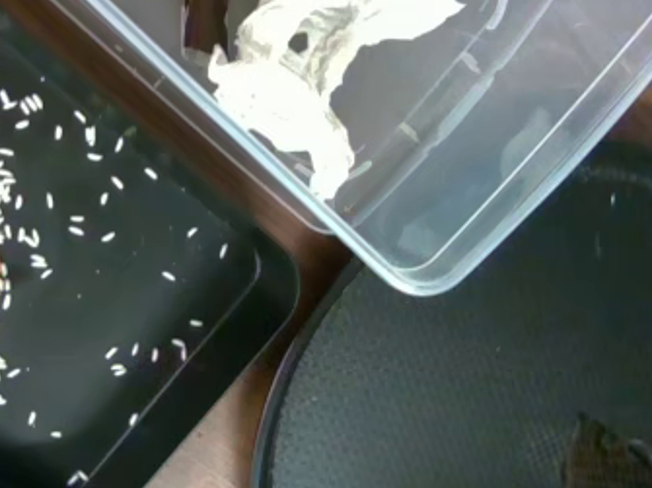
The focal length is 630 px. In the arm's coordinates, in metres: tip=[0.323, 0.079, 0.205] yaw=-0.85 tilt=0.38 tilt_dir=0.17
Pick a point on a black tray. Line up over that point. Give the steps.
Black tray: pixel (109, 304)
Where the gripper would land: (172, 237)
Offset right in the image ≈ -0.030 m
Offset up in the image ≈ -0.032 m
Image right, in the arm's axes = (cos(yaw), sin(yaw)) = (cos(-0.85), sin(-0.85)) = (0.660, -0.751)
Image up, in the arm's axes = (-sin(yaw), cos(yaw)) = (0.751, 0.660)
Move = offset right × image right + offset up × image up = -0.030 × (0.660, -0.751) + (-0.032) × (0.751, 0.660) = (-0.044, 0.001) m
Target = tip + move = (0.323, 0.079) + (-0.044, 0.001) = (0.279, 0.080) m
Length of the move = √((-0.044)² + 0.001²) = 0.044 m
Lined up to begin with (within 0.02 m)? 0.044 ≥ 0.02, so no
